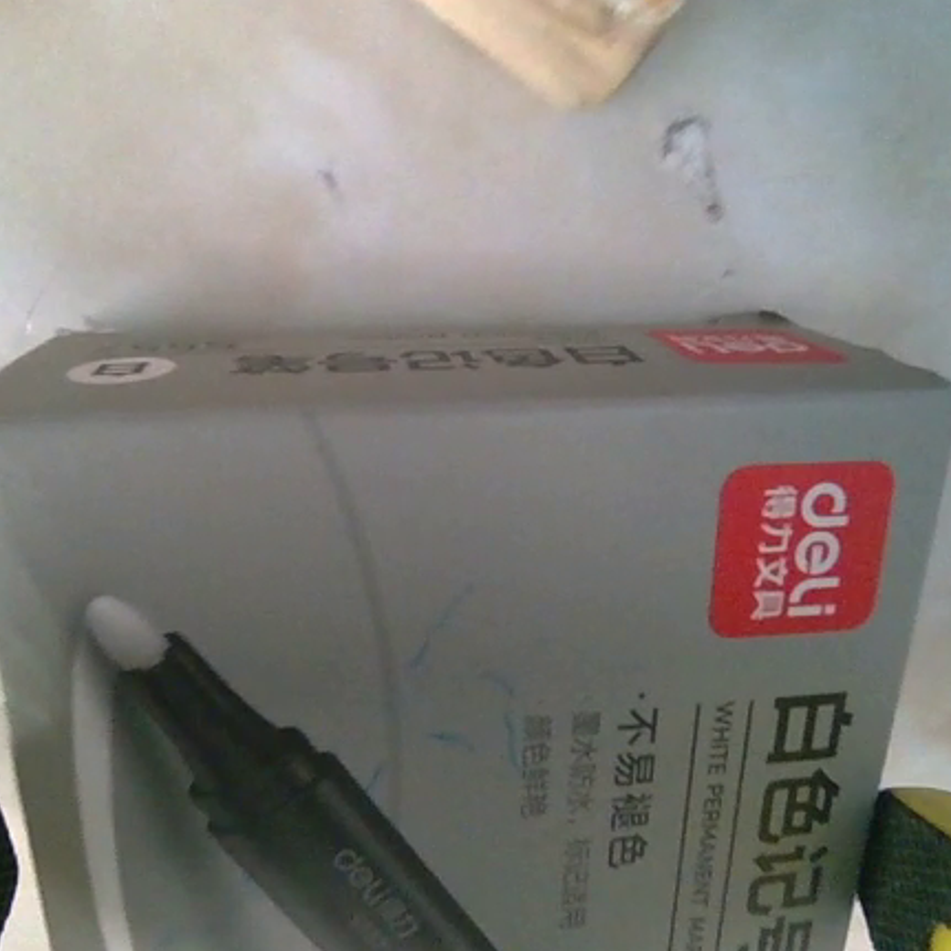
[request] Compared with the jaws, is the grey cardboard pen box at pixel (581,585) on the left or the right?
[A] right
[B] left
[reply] A
